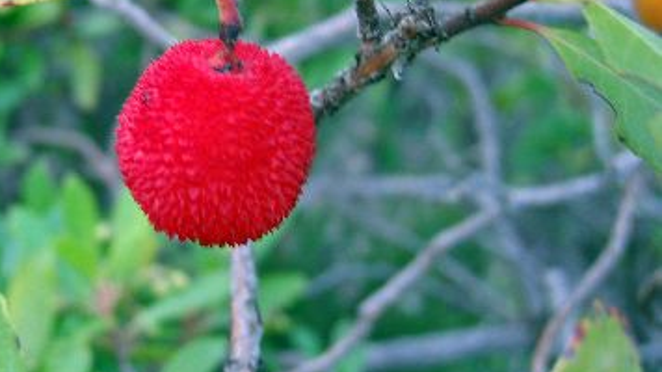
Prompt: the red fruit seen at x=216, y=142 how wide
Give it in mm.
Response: 21 mm

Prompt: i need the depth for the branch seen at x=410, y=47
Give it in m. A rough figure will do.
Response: 0.18 m

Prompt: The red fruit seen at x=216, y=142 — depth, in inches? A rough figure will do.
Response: 7 in

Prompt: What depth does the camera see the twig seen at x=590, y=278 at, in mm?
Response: 283 mm

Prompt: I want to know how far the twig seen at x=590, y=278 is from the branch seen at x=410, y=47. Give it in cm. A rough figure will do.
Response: 12 cm

